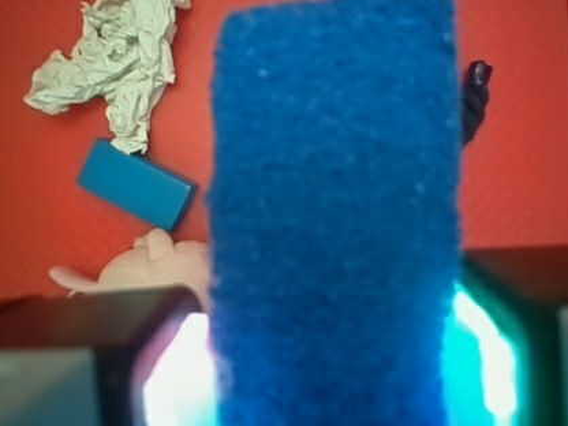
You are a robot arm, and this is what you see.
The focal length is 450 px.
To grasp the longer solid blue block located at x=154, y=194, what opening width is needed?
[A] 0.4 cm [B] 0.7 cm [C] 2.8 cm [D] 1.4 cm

C

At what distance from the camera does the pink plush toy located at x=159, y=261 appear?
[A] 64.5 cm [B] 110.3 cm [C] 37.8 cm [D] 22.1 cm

D

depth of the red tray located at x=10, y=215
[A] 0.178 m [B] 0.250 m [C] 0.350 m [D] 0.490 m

B

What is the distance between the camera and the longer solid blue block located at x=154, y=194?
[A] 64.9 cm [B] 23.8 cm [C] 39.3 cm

B

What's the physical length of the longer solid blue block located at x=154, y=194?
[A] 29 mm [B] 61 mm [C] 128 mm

B

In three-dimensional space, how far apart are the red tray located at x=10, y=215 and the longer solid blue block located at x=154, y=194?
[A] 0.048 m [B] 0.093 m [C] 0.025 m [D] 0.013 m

B

